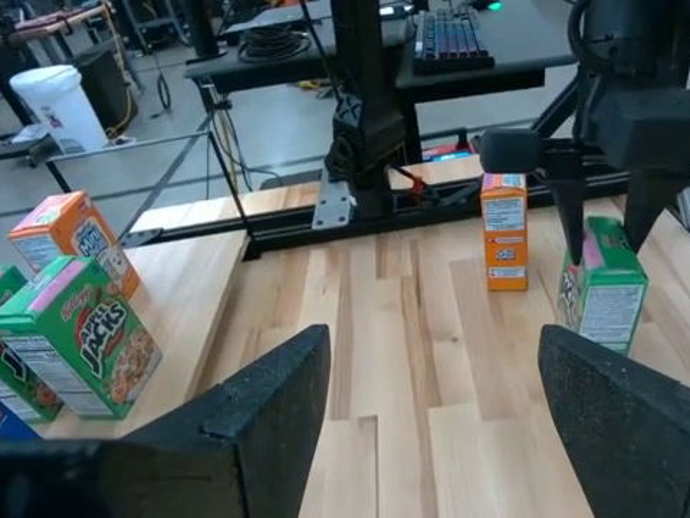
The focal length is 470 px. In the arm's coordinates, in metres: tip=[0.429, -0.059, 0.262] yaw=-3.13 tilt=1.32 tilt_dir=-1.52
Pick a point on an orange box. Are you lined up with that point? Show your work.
Orange box: pixel (503, 229)
Spot straight below the gripper: below the picture
Error right in the picture ≈ 0.072 m
Error up in the picture ≈ 0.312 m
Picture right, in the arm's axes = (cos(yaw), sin(yaw)) = (cos(-3.13), sin(-3.13)) = (-1.000, -0.012)
Picture up, in the arm's axes = (-sin(yaw), cos(yaw)) = (0.012, -1.000)
Move = error right × picture right + error up × picture up = 0.072 × (-1.000, -0.012) + 0.312 × (0.012, -1.000) = (-0.068, -0.313) m
Goal = tip + move = (0.429, -0.059) + (-0.068, -0.313) = (0.361, -0.372) m
Length of the move = √((-0.068)² + (-0.313)²) = 0.320 m
Lined up (within 0.02 m)? 0.320 ≥ 0.02, so no
